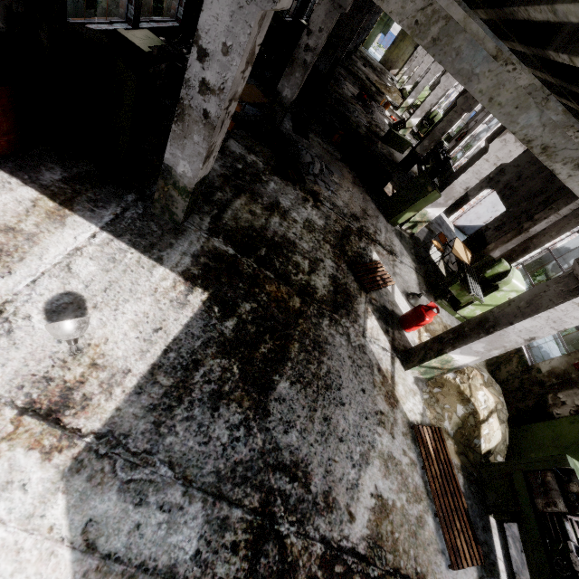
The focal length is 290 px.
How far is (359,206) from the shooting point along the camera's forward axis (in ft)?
31.9

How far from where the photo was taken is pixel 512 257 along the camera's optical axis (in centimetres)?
971

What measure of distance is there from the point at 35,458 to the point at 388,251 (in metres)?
8.82

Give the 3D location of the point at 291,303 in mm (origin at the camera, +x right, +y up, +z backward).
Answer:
(44, -273, -5637)

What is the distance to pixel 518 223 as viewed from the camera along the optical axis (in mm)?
10273

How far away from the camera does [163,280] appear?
14.7ft

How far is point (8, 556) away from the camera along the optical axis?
239cm

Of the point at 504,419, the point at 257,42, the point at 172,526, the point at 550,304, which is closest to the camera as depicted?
the point at 172,526

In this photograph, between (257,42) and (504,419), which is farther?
(504,419)

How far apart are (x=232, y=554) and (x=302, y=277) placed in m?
4.49

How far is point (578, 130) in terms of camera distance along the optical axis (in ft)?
9.52

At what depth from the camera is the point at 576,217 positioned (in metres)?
8.51

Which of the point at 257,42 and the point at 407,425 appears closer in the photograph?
the point at 257,42

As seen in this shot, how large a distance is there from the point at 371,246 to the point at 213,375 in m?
6.26

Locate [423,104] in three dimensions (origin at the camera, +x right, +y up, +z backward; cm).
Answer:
(816, 1123, -1758)

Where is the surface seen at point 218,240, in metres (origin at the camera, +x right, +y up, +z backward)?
(-1.36, 0.94, -5.54)

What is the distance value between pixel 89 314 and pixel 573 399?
29.6 ft

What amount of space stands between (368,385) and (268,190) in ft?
16.9

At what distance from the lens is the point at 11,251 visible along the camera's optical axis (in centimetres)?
360

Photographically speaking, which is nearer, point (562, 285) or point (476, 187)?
point (562, 285)

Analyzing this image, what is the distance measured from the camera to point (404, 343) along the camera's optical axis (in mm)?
6863

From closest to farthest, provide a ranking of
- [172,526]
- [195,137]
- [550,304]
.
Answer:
[172,526]
[195,137]
[550,304]

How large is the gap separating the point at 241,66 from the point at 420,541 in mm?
6942
